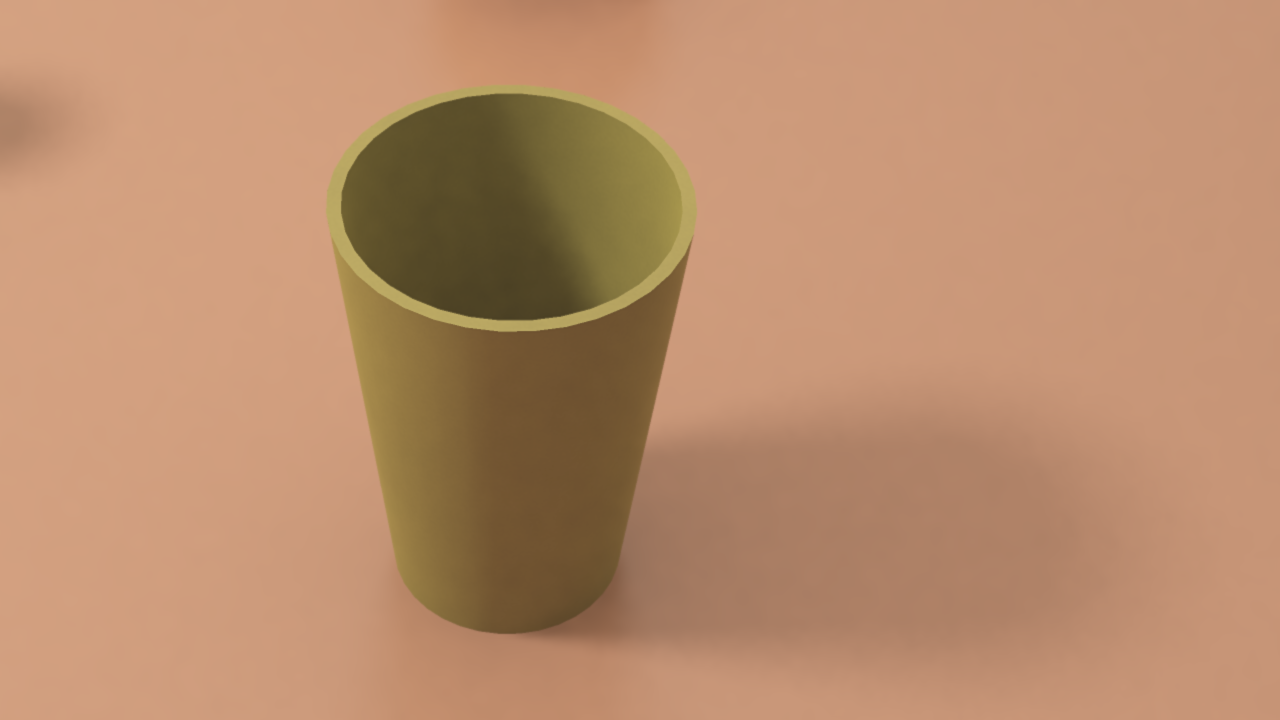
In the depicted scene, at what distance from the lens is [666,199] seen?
0.53m

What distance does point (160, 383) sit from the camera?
624mm

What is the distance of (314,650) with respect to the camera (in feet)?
1.86

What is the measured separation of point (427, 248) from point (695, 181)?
14.7 centimetres

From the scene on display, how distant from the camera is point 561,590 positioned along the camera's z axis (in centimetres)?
56.5

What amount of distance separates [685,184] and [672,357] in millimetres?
123

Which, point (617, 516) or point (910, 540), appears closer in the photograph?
point (617, 516)

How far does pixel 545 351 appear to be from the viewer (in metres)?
0.49

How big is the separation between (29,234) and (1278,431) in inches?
12.95

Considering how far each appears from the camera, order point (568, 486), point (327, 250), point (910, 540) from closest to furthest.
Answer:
point (568, 486)
point (910, 540)
point (327, 250)

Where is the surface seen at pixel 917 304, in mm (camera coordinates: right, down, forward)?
(73, -15, 657)

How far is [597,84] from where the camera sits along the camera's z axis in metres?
0.72

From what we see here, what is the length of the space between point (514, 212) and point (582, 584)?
0.283ft

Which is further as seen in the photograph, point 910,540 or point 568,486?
point 910,540

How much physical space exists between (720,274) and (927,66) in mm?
111

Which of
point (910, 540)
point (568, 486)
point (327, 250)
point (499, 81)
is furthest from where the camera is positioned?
point (499, 81)

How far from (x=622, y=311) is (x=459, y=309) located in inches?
3.43

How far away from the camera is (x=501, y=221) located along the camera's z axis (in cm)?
56.1

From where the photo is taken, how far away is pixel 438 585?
565 mm

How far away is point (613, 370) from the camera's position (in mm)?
509

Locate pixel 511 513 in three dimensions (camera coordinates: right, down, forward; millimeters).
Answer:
(-28, 33, 536)

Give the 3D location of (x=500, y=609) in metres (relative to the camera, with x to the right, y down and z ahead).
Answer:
(-0.032, 0.057, 0.565)

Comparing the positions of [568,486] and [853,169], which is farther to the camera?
[853,169]
